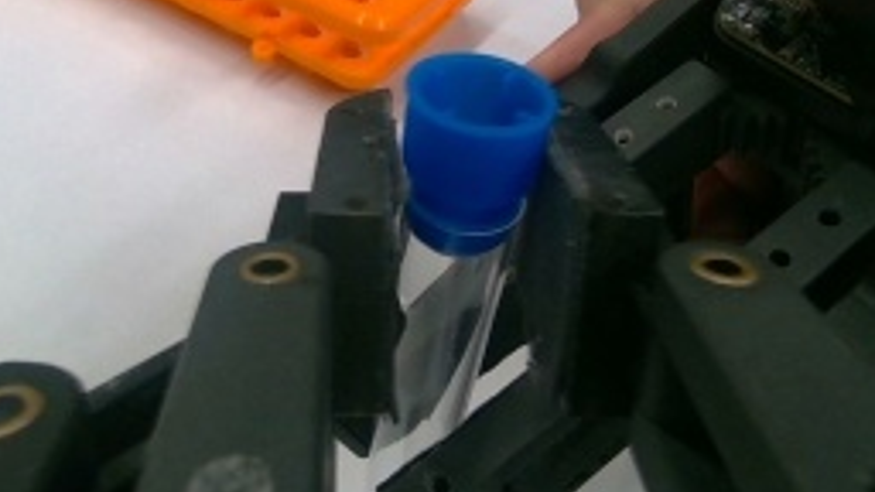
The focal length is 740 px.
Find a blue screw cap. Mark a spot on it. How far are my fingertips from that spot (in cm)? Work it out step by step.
Where the fingertips would meet: at (441, 156), depth ~ 11.2 cm
Blue screw cap: at (480, 100), depth ~ 9.9 cm
Forward = object depth - fingertip depth = 9.9 - 11.2 = -1.3 cm
Right of the fingertips ~ 0.4 cm
Down from the fingertips ~ -0.8 cm
Straight-line distance = sqrt(forward**2 + right**2 + down**2) = sqrt((-1.3)**2 + 0.4**2 + (-0.8)**2) = 1.6 cm
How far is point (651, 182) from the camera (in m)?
0.14
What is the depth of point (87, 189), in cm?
27.3
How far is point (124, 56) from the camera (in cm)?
33.5
